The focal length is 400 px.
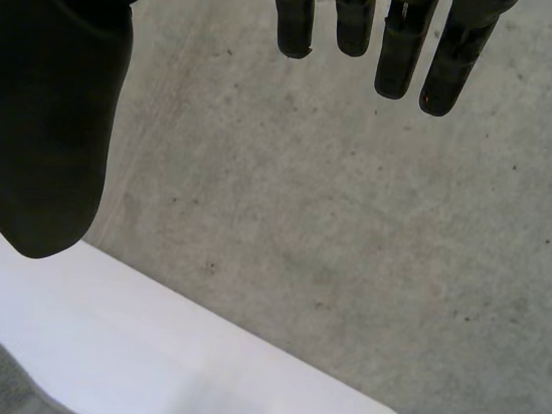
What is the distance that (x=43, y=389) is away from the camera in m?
0.431

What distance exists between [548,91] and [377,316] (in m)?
0.451

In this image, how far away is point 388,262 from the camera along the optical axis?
2.211 feet

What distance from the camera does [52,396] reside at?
16.85 inches

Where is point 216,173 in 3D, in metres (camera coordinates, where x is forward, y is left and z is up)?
(0.690, 0.103, 0.059)

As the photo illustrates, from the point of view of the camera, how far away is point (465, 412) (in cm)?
69.7

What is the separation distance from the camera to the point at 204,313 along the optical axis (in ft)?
2.344

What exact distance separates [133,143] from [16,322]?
33.8cm

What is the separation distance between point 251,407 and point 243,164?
375 mm

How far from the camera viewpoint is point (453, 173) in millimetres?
638

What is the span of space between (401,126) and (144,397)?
0.538 meters

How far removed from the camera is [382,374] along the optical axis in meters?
0.706

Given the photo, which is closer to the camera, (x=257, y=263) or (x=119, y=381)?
(x=119, y=381)

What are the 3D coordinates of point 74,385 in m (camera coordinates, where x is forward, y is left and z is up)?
(0.457, 0.230, -0.204)

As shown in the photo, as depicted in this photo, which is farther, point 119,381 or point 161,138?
point 161,138

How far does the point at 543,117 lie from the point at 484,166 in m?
0.115

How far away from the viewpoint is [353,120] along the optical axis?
2.122 feet

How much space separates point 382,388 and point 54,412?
531 mm

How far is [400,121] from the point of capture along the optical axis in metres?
0.637

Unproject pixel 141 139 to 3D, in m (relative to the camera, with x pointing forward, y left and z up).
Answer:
(0.699, 0.239, 0.121)

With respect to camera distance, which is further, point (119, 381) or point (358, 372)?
point (358, 372)
